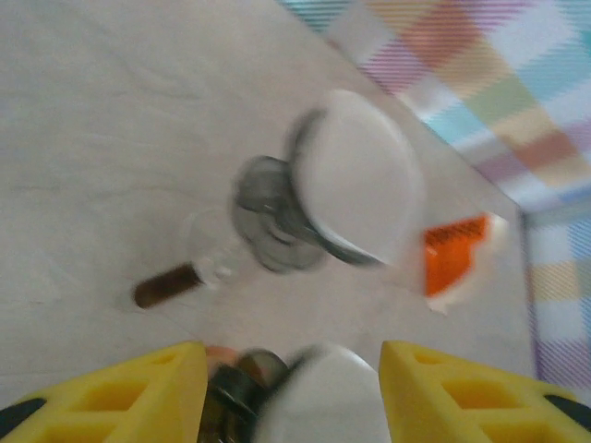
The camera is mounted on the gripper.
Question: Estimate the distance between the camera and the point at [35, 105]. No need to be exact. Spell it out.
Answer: thirty centimetres

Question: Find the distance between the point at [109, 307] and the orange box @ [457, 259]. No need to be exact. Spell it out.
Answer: forty-five centimetres

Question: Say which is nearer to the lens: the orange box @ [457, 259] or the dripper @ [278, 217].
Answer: the dripper

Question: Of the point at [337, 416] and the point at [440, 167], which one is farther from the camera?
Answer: the point at [440, 167]

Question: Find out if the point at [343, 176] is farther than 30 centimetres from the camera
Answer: nope

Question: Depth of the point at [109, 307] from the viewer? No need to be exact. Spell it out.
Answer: twenty-nine centimetres

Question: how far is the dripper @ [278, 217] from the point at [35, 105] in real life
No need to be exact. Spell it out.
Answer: twenty-three centimetres

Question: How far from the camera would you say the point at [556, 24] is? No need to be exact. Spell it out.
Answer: fifty centimetres

